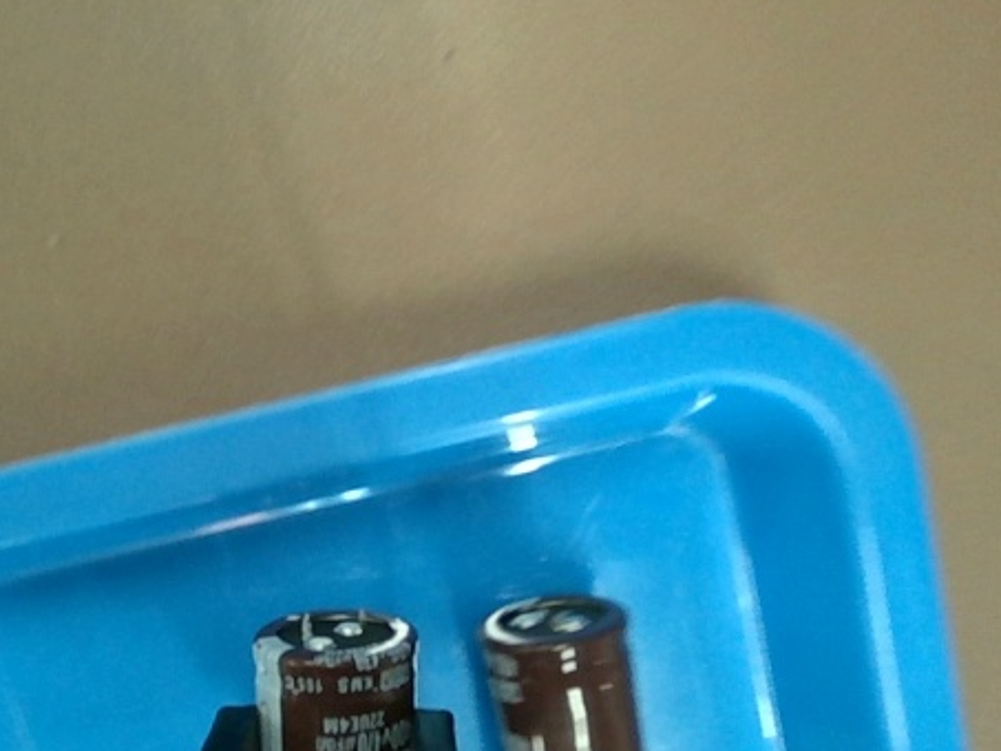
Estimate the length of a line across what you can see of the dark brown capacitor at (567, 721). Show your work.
Physical size ≈ 2.5 cm
Endpoints: (503, 732), (634, 711)
Size in pixels = √((634 - 503)² + (732 - 711)²) = 133 px
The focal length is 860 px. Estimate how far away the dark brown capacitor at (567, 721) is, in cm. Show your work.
Distance from the camera = focal length × physical size / size in pixels = 860 × 2.5 / 133 = 16.2 cm
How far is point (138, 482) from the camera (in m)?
0.15
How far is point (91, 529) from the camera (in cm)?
15.4
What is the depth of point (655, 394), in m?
0.15
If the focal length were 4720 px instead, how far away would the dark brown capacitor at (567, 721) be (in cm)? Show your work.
Distance from the camera = focal length × physical size / size in pixels = 4720 × 2.5 / 133 = 88.7 cm
